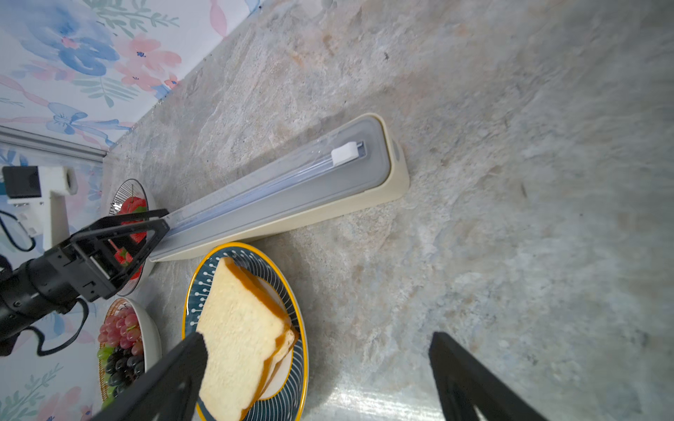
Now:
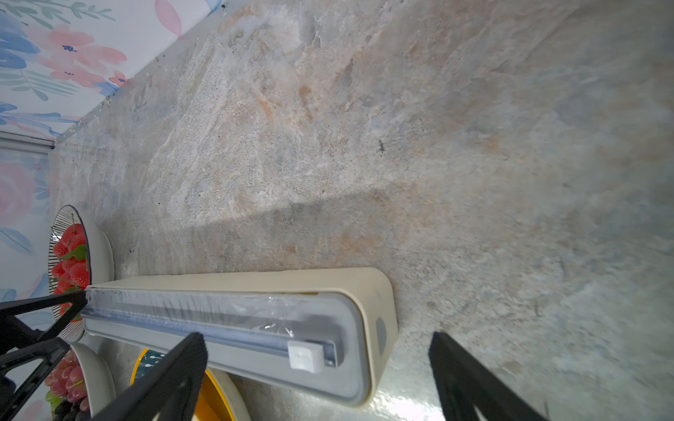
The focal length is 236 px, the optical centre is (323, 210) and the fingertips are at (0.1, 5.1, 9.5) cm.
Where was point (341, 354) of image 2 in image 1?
[369, 150]
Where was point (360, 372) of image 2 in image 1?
[382, 158]
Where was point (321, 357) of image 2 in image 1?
[355, 147]
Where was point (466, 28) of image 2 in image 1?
out of view
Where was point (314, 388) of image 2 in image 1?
[350, 187]
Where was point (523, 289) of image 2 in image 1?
[495, 113]
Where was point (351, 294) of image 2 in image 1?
[372, 116]
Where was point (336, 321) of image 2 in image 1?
[364, 133]
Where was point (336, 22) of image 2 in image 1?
out of view
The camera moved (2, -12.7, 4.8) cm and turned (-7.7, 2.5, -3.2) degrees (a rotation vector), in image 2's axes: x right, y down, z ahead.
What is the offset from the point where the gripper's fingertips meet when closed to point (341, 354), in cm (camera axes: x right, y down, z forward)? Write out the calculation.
Match in image 1: (369, 150)
Lens distortion: small
Corrected for the turn = (369, 150) rotated by (7.7, -2.5, 3.2) degrees = (364, 118)
Shift in y = 118 − 354 = -236 px
Pixels from centre = 118 − 210 = -92 px
Depth = (focal length × move down − pixels from centre × move ahead) ÷ shift = (236 × (-12.7) − (-92) × 4.8) ÷ (-236) = (-2997.2 − (-441.6)) ÷ (-236) = -2555.6 ÷ (-236) = 10.8 cm
Right of the camera ≈ 0.8 cm
Down from the camera ≈ 6.2 cm
Offset = (right, down, depth) − fingertips = (0.8, 6.2, 10.8) − (0.1, 5.1, 9.5) = (0.7, 1.1, 1.3) cm
Between the fingers? maybe
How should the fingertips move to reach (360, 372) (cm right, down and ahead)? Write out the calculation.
Match in image 1: (382, 158)
Lens distortion: small
Corrected for the turn = (382, 158) rotated by (7.7, -2.5, 3.2) degrees = (377, 128)
Shift in y = 128 − 372 = -244 px
Pixels from centre = 128 − 210 = -82 px
Depth = (focal length × move down − pixels from centre × move ahead) ÷ shift = (236 × (-12.7) − (-82) × 4.8) ÷ (-244) = (-2997.2 − (-393.6)) ÷ (-244) = -2603.6 ÷ (-244) = 10.7 cm
Right of the camera ≈ 1.7 cm
Down from the camera ≈ 6.9 cm
Offset = (right, down, depth) − fingertips = (1.7, 6.9, 10.7) − (0.1, 5.1, 9.5) = (1.6, 1.8, 1.2) cm
Between the fingers? no
